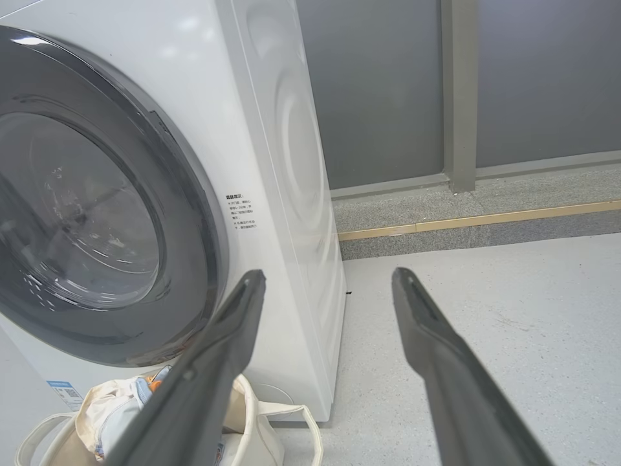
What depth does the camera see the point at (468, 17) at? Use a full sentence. The camera is separated from the point at (468, 17) by 37.5 inches.
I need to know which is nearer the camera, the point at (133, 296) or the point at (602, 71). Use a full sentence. Depth-wise, of the point at (133, 296) and the point at (602, 71), the nearer is the point at (133, 296).
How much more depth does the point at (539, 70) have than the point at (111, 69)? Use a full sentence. Seen from the camera, the point at (539, 70) lies further off than the point at (111, 69) by about 26.1 inches.
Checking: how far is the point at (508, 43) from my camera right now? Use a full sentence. The camera is separated from the point at (508, 43) by 39.5 inches.
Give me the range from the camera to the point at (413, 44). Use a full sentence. From the lens, the point at (413, 44) is about 43.3 inches away.
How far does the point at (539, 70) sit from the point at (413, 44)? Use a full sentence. The real-world distance between the point at (413, 44) and the point at (539, 70) is approximately 17.4 inches.
